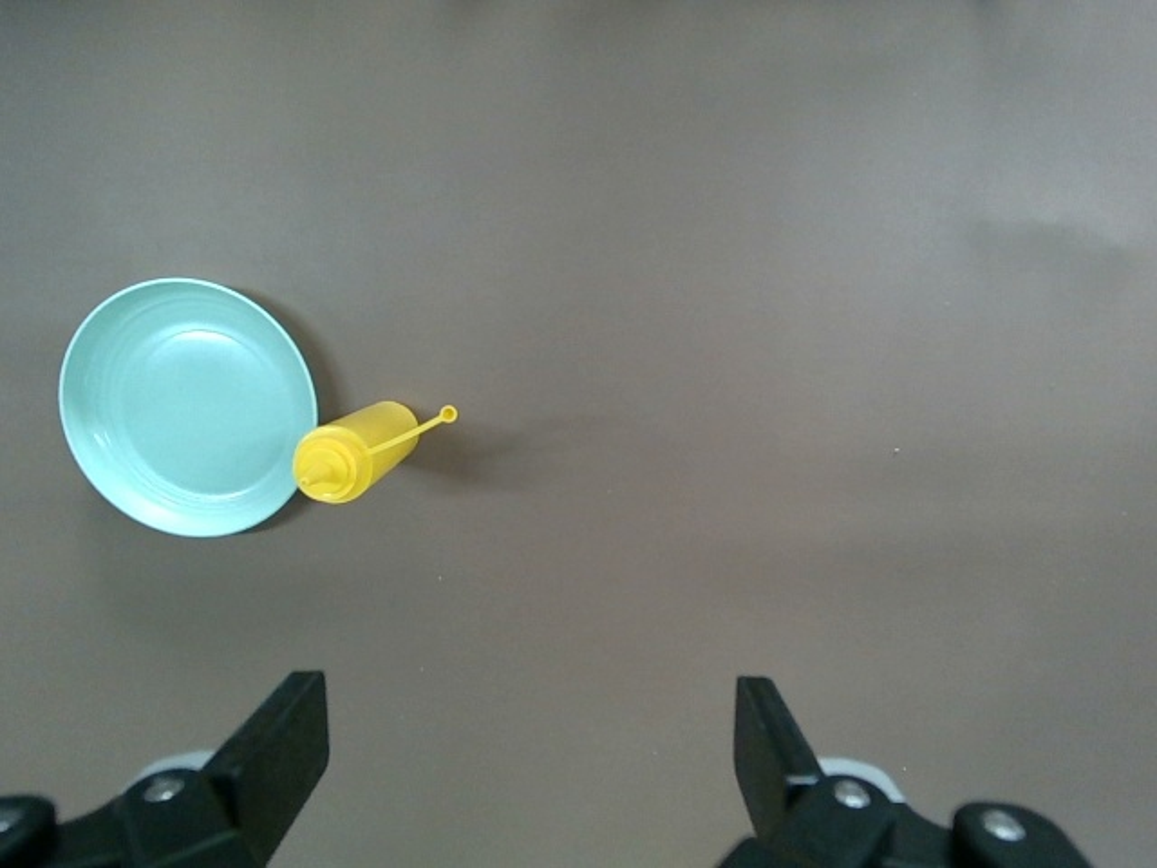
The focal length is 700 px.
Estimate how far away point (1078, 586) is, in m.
0.568
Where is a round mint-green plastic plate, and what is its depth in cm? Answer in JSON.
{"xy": [188, 407], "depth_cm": 54.9}
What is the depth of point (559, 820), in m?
0.610
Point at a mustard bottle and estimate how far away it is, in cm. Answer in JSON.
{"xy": [357, 454], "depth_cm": 41.2}
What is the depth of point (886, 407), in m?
0.545
